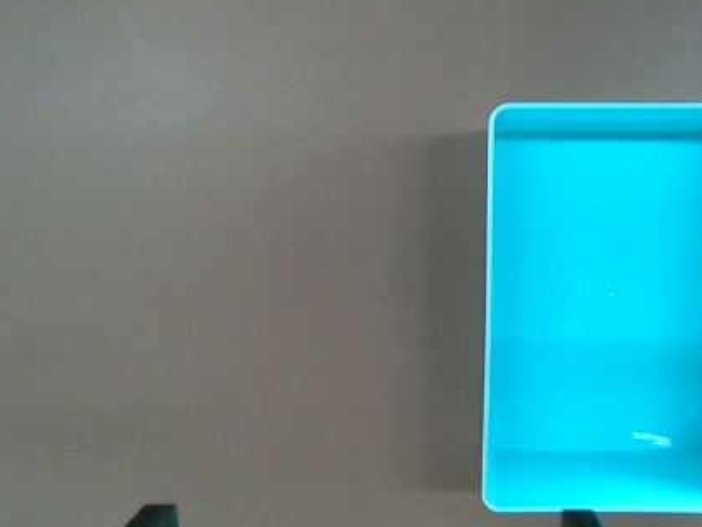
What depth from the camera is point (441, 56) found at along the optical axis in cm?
57.1

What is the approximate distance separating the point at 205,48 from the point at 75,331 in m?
0.289

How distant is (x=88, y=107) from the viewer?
0.616m

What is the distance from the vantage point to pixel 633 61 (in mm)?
550

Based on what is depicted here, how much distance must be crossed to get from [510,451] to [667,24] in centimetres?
40.9

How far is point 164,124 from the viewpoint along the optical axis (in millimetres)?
609

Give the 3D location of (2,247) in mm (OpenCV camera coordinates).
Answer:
(-321, -14, 640)

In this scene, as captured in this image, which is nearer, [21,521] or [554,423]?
[554,423]

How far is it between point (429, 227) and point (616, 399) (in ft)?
0.780

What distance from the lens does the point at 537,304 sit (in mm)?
583

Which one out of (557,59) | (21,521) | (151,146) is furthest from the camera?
(21,521)

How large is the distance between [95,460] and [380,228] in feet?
1.173

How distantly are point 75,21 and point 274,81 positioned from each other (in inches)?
7.25

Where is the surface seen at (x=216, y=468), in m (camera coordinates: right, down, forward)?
(-0.128, 0.198, 0.638)

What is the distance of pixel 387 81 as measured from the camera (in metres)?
0.579

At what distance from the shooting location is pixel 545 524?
603mm

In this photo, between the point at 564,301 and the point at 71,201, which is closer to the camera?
the point at 564,301

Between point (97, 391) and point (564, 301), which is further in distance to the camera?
point (97, 391)

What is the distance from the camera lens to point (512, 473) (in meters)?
0.566

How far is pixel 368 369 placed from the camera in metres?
0.609

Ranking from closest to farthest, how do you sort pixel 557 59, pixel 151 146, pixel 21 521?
pixel 557 59
pixel 151 146
pixel 21 521

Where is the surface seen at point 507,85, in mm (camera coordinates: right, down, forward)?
(138, -156, 566)

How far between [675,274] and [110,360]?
53.2 centimetres
